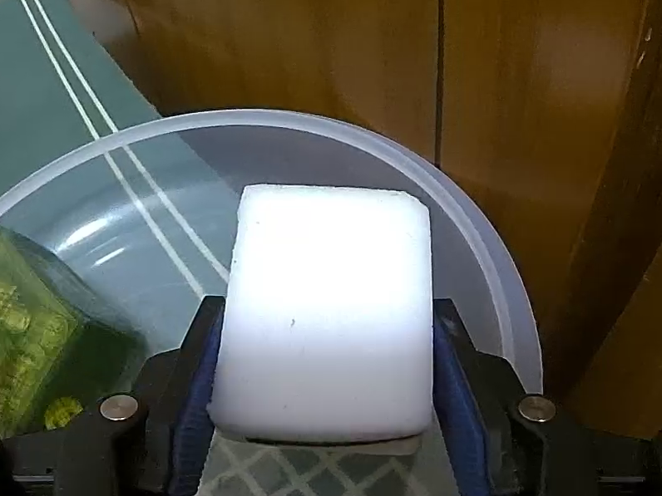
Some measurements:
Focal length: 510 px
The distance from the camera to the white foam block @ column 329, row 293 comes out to 10.5 centimeters.
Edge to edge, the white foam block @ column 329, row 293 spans 4.4 centimeters.
